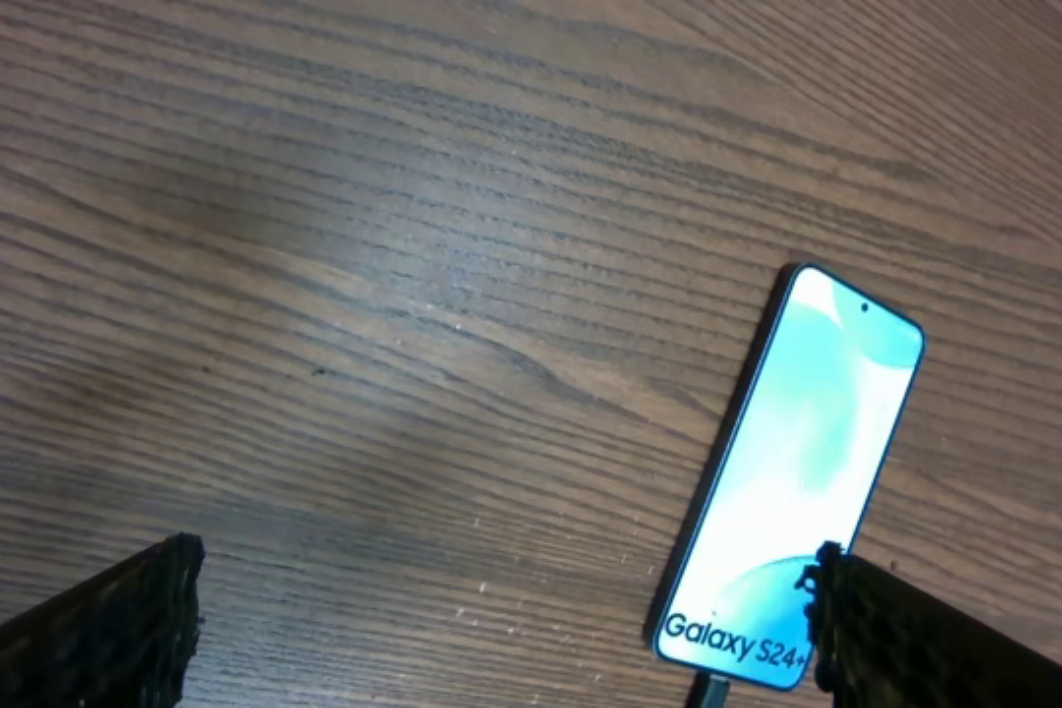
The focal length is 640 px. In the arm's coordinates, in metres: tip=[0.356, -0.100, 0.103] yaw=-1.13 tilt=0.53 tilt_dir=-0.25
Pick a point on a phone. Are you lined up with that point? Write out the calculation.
Phone: at (791, 474)
Where the gripper would land: (386, 442)
Error right in the image ≈ 0.153 m
Error up in the image ≈ -0.019 m
Image right, in the arm's axes = (cos(yaw), sin(yaw)) = (cos(-1.13), sin(-1.13)) = (0.427, -0.904)
Image up, in the arm's axes = (-sin(yaw), cos(yaw)) = (0.904, 0.427)
Move = error right × image right + error up × image up = 0.153 × (0.427, -0.904) + (-0.019) × (0.904, 0.427) = (0.048, -0.146) m
Goal = tip + move = (0.356, -0.100) + (0.048, -0.146) = (0.404, -0.246) m
Distance to move = √(0.048² + (-0.146)²) = 0.154 m
Lined up (within 0.02 m)? 0.154 ≥ 0.02, so no
